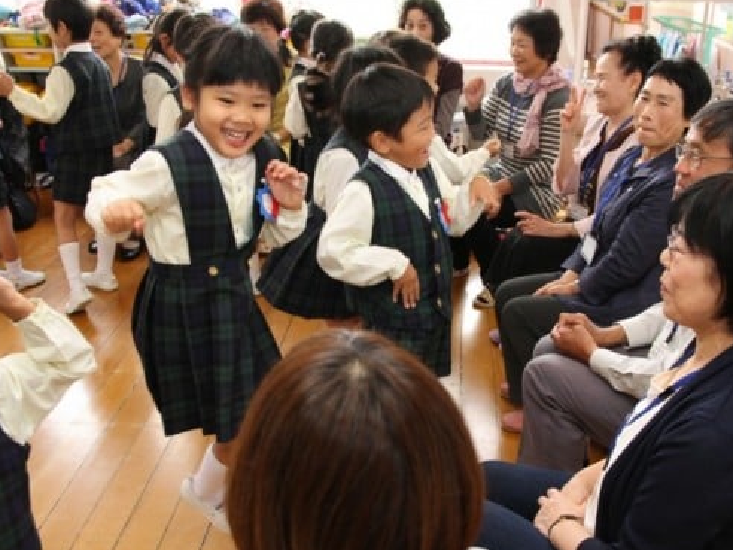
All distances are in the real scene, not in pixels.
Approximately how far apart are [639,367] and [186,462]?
1441 millimetres

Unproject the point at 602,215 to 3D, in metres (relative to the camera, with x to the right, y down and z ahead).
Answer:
(0.75, -0.19, 2.36)

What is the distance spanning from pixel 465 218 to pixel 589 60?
332cm

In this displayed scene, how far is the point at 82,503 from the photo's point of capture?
225 centimetres

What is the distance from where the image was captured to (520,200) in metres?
3.16

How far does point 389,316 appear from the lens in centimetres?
210

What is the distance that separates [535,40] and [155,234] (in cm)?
195

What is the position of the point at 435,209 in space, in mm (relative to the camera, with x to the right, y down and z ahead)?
(193, -182, 2091)

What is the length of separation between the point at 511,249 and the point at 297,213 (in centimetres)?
126

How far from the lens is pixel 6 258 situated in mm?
3715

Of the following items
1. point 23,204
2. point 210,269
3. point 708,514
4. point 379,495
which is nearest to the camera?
point 379,495

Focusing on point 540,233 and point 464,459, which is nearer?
point 464,459

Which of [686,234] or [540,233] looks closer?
[686,234]

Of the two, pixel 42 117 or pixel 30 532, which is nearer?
pixel 30 532

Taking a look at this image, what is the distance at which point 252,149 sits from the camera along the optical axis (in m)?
1.90

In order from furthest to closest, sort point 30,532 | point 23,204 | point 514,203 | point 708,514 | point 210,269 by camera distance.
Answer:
point 23,204, point 514,203, point 210,269, point 30,532, point 708,514

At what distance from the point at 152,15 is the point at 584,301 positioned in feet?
13.2

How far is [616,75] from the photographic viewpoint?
2620mm

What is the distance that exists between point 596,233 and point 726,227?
125cm

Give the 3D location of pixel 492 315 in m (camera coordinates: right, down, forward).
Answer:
(0.58, 0.18, 3.44)

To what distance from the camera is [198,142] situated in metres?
1.77

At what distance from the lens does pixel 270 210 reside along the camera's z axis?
1847mm

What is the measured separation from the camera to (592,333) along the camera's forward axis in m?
2.05
